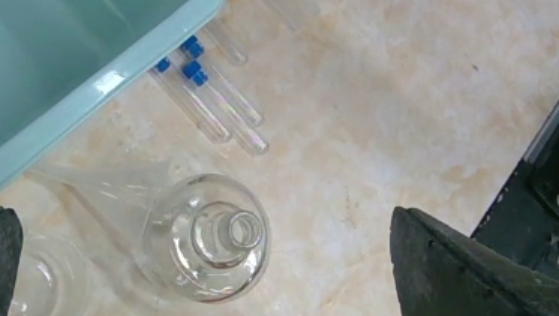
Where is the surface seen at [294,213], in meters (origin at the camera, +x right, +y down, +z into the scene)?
(0.010, 0.040, 0.477)

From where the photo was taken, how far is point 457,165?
56.2 cm

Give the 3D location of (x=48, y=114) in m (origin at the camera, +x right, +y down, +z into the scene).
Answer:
(-0.097, -0.018, 0.263)

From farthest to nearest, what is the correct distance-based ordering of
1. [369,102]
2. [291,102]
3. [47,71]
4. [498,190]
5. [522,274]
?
1. [498,190]
2. [369,102]
3. [291,102]
4. [47,71]
5. [522,274]

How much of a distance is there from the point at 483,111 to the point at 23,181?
396mm

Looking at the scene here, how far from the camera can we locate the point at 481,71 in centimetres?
60.2

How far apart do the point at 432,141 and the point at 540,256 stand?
0.443 ft

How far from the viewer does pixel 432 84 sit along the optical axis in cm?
57.0

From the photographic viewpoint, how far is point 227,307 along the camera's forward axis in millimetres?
438

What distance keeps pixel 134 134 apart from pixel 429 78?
26.9 centimetres

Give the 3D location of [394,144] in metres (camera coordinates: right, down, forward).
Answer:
(0.091, -0.011, 0.536)

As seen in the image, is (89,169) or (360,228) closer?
(89,169)

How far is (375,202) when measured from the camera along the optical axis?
1.687 feet

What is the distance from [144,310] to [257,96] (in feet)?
0.577

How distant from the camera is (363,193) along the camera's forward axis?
1.676 feet

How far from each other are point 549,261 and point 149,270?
0.350m

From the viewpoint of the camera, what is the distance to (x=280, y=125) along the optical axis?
488 millimetres

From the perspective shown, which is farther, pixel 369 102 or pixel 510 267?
pixel 369 102

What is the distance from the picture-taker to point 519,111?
2.009 ft

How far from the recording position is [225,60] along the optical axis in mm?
477

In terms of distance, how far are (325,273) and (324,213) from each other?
0.044m

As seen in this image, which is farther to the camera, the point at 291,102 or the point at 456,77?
the point at 456,77

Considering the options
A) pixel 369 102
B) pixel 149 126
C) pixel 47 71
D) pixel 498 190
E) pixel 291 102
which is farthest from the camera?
pixel 498 190
